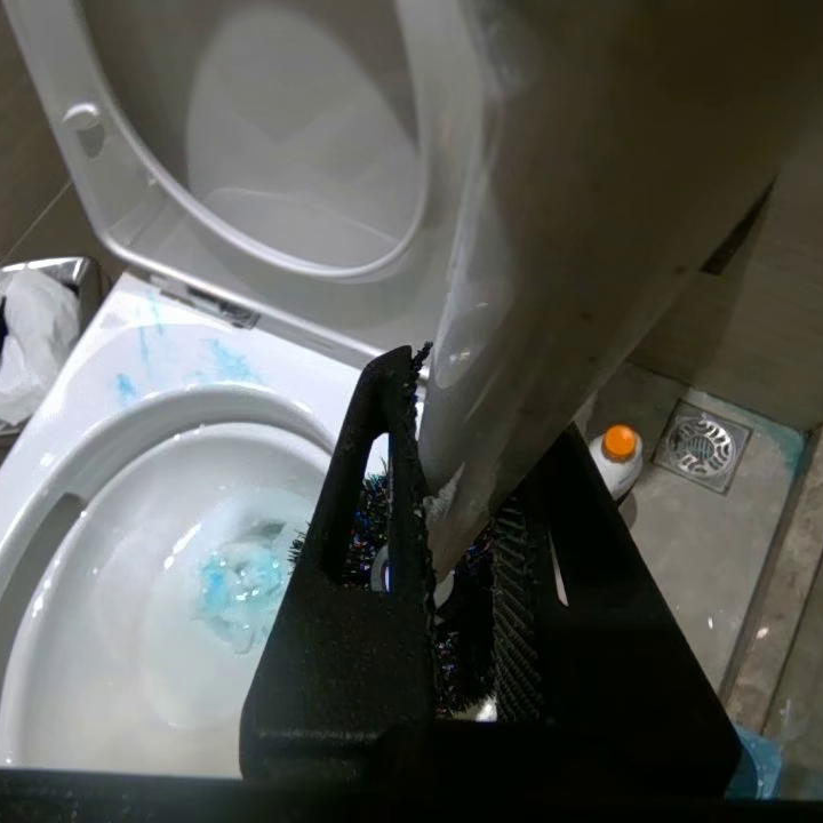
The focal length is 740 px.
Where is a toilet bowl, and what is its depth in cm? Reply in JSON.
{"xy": [264, 121], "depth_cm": 45.5}
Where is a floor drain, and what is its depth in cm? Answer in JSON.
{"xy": [705, 441], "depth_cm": 98.0}
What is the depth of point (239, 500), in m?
0.72
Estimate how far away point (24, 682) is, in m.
0.59
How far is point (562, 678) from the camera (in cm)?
7.4
